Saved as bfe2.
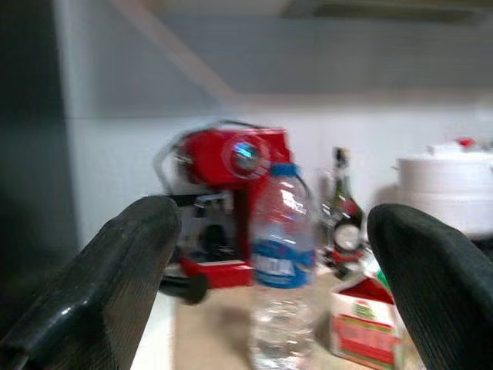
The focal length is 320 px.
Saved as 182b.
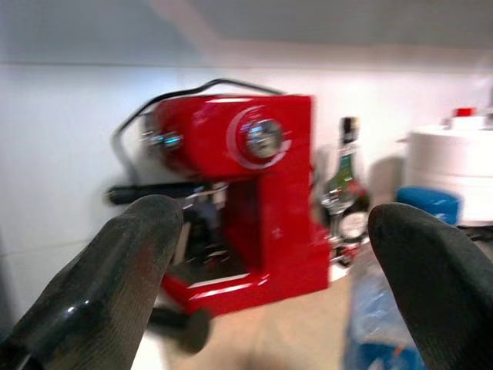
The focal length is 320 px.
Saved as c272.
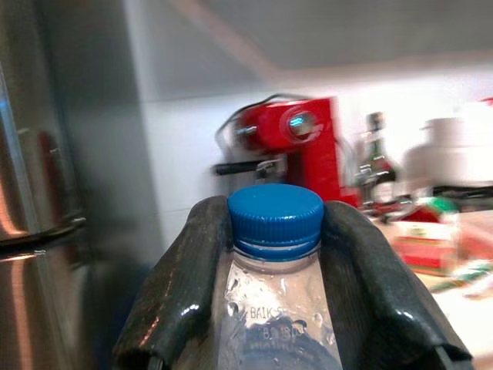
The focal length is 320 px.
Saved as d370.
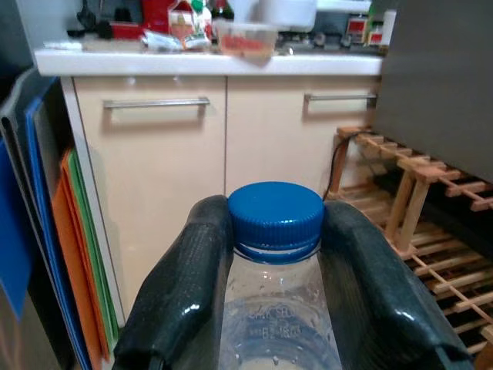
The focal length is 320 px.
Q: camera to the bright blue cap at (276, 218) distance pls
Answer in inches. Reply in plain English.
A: About 3.2 in from the camera.
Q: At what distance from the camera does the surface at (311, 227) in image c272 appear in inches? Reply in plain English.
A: Roughly 3.3 in from the viewpoint.
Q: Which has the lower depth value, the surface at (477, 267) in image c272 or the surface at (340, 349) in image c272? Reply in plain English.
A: The closer one is the surface at (340, 349) in image c272.
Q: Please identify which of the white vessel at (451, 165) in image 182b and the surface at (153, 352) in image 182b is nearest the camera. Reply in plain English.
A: I'd say the surface at (153, 352) in image 182b.
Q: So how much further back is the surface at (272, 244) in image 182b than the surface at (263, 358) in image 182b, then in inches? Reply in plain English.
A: That's about 3.4 in.
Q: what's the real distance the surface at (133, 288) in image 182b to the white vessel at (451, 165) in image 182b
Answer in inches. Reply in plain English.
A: I'd say 24.4 in.
